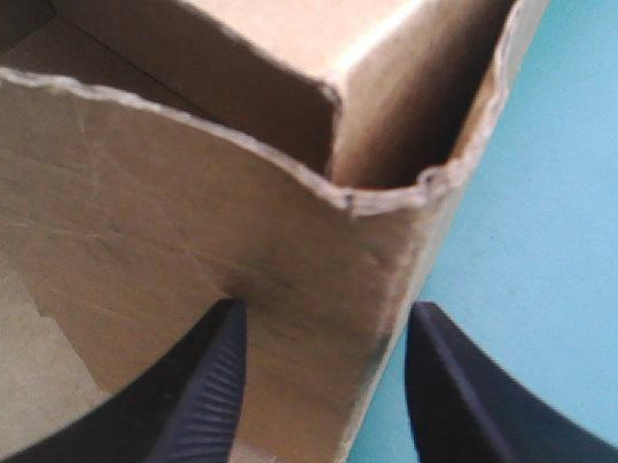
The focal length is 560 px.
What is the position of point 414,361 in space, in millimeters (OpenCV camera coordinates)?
(21, 26, 114)

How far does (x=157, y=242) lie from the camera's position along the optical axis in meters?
0.123

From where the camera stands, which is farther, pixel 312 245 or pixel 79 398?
pixel 79 398

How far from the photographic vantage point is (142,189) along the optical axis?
10.8cm

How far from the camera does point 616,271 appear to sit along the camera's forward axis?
0.267 m

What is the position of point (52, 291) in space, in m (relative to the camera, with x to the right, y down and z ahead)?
(-0.082, 0.019, 0.185)

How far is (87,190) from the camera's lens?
118 mm

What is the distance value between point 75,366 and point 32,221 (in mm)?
137

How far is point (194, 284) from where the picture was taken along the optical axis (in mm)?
133

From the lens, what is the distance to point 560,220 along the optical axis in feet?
0.916

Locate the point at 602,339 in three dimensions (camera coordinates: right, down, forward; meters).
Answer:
(0.130, 0.048, 0.254)

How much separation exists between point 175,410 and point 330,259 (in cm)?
3.5

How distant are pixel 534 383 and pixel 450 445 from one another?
176 mm

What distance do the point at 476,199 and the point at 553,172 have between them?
0.144 feet

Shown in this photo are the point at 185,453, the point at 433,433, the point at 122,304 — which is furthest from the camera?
the point at 122,304

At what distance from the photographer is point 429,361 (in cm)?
10.2

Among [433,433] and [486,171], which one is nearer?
[433,433]

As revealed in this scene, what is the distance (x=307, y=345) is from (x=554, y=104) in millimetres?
242

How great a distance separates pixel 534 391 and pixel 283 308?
16.9 centimetres

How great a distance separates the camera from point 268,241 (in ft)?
0.339

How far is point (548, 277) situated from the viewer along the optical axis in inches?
10.52

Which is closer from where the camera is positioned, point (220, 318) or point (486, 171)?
point (220, 318)

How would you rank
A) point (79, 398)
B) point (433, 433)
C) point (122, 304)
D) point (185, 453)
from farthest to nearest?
point (79, 398) → point (122, 304) → point (433, 433) → point (185, 453)
